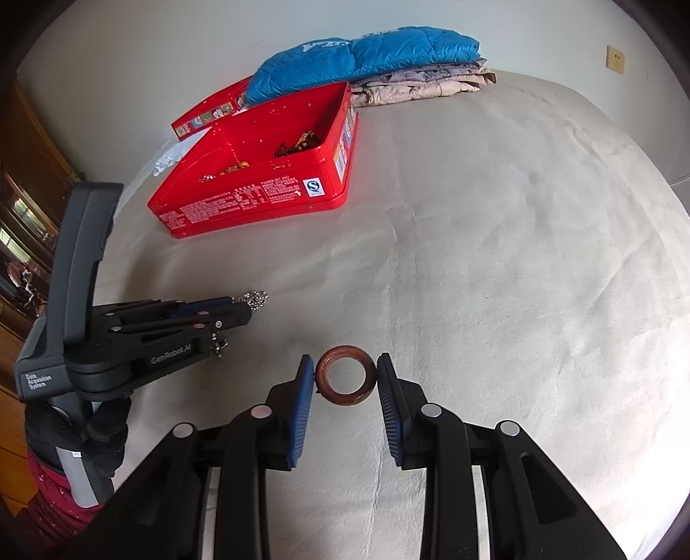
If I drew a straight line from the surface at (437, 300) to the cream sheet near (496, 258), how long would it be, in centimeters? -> 6.2 centimeters
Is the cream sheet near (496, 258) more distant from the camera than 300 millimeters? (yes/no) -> no
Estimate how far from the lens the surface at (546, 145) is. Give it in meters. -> 0.235 meters
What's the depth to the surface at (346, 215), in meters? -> 0.238 meters
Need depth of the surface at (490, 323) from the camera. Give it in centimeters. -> 15.7 centimeters
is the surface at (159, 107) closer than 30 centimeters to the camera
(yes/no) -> no
